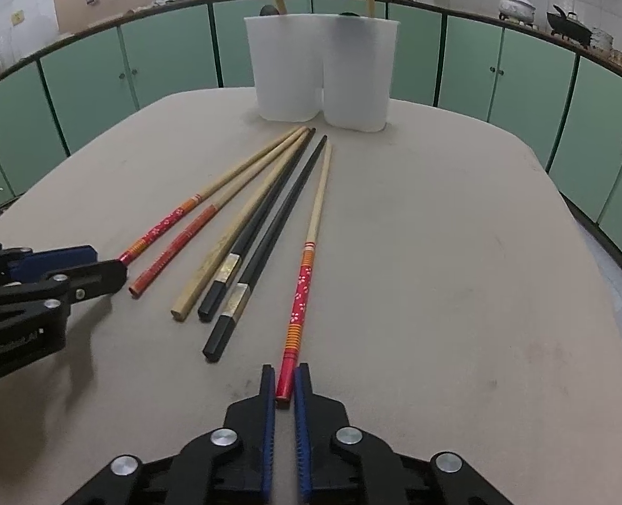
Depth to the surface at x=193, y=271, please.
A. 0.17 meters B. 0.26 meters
A
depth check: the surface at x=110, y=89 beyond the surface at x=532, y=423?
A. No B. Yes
B
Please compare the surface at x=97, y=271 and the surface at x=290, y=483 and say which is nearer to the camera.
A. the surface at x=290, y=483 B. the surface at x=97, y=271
A
